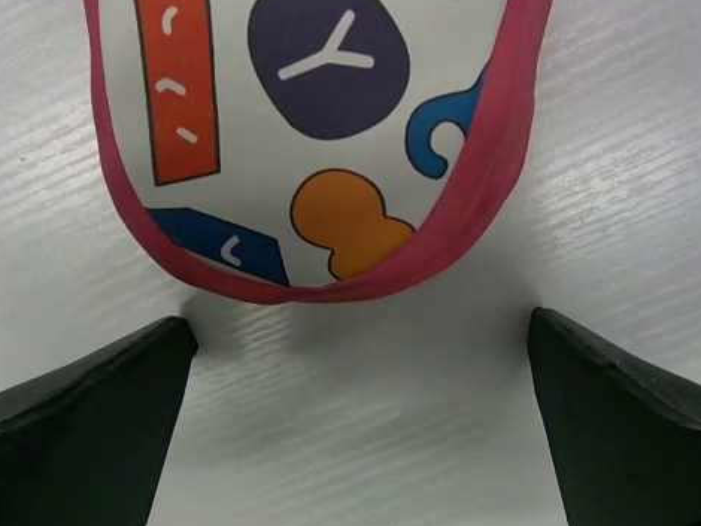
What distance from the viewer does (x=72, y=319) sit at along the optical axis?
155 mm

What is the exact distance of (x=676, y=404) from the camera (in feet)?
0.274

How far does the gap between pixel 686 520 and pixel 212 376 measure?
11.7cm

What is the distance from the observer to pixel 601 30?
0.123 m

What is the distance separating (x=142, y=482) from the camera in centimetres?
12.2

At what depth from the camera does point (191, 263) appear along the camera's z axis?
109mm

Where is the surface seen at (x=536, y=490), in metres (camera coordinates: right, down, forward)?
(0.053, 0.065, 0.165)

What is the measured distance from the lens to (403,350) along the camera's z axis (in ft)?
0.501

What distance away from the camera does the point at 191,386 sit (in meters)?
0.160

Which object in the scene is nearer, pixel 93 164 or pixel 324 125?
pixel 324 125

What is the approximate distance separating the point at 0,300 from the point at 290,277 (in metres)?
0.092

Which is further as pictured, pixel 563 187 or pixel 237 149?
pixel 563 187

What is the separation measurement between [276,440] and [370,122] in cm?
10.1

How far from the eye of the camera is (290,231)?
104 millimetres

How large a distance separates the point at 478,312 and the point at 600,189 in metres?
0.042

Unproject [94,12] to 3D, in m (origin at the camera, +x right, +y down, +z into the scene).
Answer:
(-0.041, -0.040, 0.095)

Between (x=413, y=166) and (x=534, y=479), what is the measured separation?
10.9 cm

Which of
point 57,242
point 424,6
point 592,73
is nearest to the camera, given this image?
point 424,6

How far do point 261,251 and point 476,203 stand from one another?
0.041 m

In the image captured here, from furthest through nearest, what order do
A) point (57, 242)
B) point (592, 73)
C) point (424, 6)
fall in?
point (57, 242) → point (592, 73) → point (424, 6)

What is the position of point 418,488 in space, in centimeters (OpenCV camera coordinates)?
(1.9, 6.4, 16.7)

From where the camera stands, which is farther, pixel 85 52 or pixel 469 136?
pixel 85 52

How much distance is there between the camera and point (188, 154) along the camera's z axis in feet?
0.331
